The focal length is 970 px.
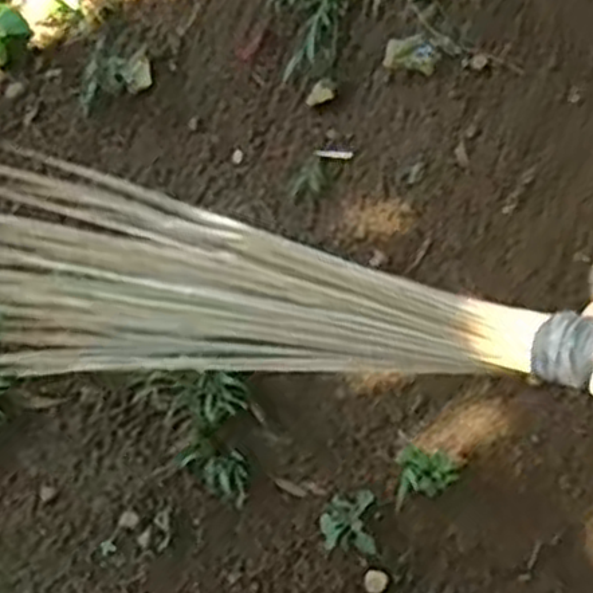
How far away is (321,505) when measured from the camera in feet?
3.756

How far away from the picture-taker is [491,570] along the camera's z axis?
1.120 meters

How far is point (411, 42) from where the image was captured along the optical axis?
48.75 inches

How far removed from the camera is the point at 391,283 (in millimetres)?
622

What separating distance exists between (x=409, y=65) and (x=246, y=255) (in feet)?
1.977

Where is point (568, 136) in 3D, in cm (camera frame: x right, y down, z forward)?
(33.4, -19.7, 119.1)

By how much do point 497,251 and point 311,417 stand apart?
298 mm

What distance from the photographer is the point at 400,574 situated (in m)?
1.131

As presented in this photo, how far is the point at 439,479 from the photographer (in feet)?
3.494

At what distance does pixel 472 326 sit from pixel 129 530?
0.682m

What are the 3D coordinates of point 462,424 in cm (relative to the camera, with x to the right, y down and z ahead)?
(19.1, 14.8, 110.8)

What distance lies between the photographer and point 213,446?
1.144 metres

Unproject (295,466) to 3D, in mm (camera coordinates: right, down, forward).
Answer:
(-1, 203, 1152)

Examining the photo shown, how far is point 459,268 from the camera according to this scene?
1163 millimetres

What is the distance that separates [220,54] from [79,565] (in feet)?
2.240

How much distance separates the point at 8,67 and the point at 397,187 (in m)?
0.561

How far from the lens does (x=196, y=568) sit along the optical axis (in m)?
1.130

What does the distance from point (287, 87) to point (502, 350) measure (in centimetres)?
77.0
